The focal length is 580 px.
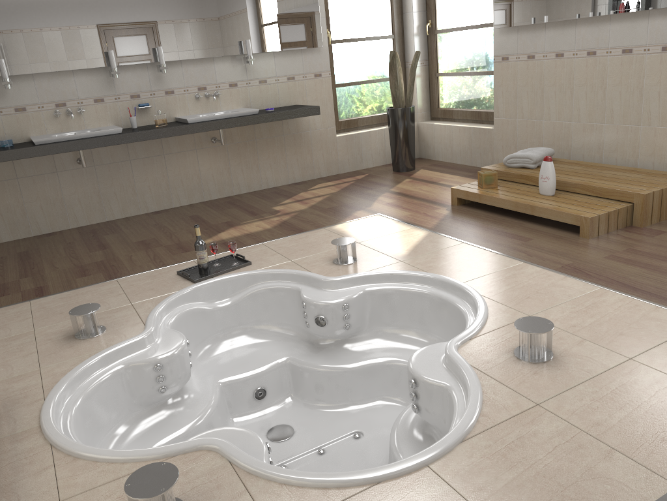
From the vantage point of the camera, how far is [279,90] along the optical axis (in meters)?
5.69

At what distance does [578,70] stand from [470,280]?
2.52 meters

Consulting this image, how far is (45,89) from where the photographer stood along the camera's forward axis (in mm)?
4707

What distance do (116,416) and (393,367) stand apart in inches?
56.2

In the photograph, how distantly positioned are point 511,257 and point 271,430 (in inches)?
65.6

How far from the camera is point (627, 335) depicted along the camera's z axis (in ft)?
7.84

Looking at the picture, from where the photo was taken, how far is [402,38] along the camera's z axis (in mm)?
6445

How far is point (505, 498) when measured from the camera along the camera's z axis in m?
1.61

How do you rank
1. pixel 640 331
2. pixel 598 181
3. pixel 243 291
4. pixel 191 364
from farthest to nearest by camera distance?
pixel 598 181, pixel 243 291, pixel 191 364, pixel 640 331

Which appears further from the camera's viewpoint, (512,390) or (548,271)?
(548,271)

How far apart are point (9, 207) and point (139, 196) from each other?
1.04 meters

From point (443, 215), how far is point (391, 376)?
158cm

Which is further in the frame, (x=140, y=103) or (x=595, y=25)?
(x=140, y=103)

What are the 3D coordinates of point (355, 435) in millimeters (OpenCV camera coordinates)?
(115, 946, 2959)

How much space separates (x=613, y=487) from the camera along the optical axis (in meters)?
1.61

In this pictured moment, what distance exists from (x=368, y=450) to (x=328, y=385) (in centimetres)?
46

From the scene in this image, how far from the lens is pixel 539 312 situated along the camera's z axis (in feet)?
8.76

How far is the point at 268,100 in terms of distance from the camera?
223 inches

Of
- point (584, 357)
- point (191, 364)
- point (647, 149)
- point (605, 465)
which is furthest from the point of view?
point (647, 149)

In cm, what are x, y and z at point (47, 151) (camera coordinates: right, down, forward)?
(-216, -75, 438)

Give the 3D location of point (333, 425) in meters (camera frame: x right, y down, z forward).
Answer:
(0.00, 0.92, 3.06)

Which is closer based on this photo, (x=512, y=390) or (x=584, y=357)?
(x=512, y=390)

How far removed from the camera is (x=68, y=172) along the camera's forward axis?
494cm
